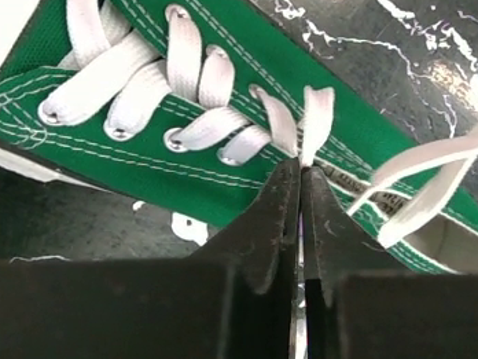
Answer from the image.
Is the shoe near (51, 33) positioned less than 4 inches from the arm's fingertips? yes
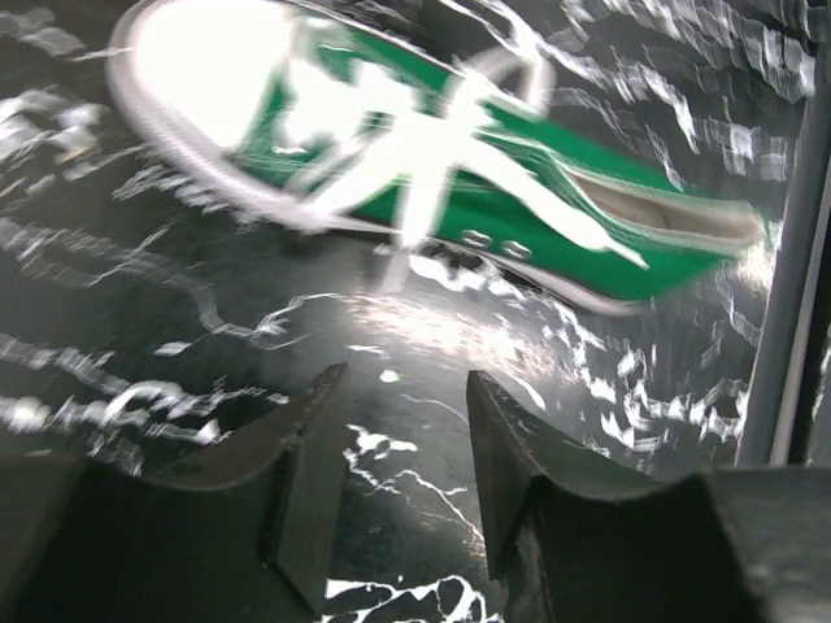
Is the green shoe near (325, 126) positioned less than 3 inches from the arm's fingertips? no
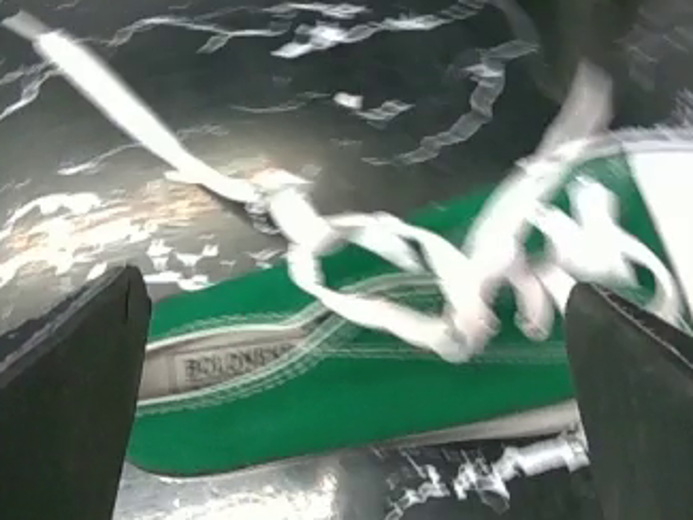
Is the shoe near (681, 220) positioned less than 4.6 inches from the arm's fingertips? no
